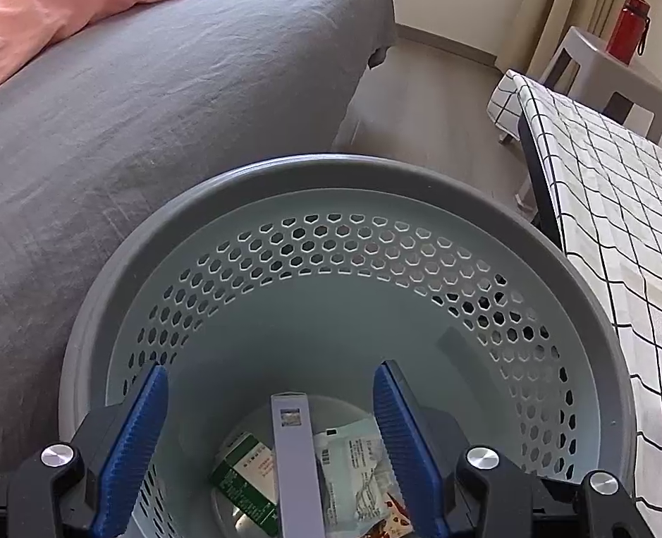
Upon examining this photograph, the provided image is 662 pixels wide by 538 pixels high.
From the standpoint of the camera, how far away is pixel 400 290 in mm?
310

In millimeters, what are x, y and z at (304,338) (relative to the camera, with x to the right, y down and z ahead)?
(-21, 55, 340)

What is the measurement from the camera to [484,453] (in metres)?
0.080

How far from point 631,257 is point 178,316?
34.1cm

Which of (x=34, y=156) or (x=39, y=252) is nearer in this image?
(x=39, y=252)

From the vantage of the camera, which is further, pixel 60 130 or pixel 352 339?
pixel 352 339

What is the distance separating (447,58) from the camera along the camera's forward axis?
177.9cm

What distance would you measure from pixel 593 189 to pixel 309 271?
0.273 m

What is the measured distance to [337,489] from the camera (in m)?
0.324

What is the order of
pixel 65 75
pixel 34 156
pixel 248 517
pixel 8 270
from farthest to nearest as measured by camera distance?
1. pixel 248 517
2. pixel 65 75
3. pixel 34 156
4. pixel 8 270

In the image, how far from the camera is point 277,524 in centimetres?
32.1

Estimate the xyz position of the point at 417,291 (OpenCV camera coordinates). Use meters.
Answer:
(0.062, 0.016, 0.306)

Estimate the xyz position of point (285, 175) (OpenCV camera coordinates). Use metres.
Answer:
(-0.025, -0.053, 0.239)

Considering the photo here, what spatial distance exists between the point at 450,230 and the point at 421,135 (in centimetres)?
109.5

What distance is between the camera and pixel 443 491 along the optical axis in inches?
2.88

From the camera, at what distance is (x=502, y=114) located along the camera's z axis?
0.564 m

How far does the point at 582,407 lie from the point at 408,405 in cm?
15.8

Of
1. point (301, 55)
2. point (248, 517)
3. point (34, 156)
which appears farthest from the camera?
point (301, 55)

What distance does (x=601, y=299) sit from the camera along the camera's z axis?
0.251 metres

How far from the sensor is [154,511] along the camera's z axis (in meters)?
0.159

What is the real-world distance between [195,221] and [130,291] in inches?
2.08

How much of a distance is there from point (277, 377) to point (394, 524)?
0.163 meters

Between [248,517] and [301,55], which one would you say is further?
[301,55]
